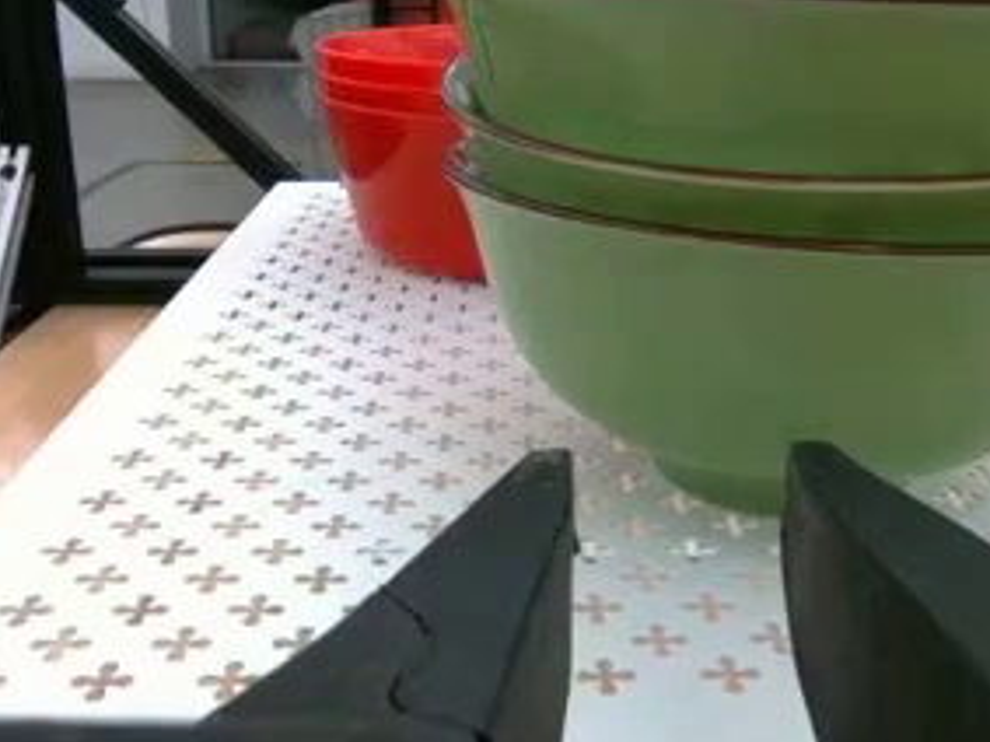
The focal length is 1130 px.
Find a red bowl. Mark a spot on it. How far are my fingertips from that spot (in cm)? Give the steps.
Where the fingertips would meet: at (667, 486), depth ≈ 10.9 cm
Red bowl: at (393, 145), depth ≈ 30.3 cm
Ahead = object depth - fingertip depth = 30.3 - 10.9 = 19.4 cm
Right of the fingertips ≈ -5.5 cm
Down from the fingertips ≈ -5.8 cm
Distance = √(ahead² + right² + down²) = √(19.4² + (-5.5)² + (-5.8)²) = 21.0 cm
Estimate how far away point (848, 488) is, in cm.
9.4
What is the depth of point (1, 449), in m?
0.555
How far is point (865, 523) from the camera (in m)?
0.086
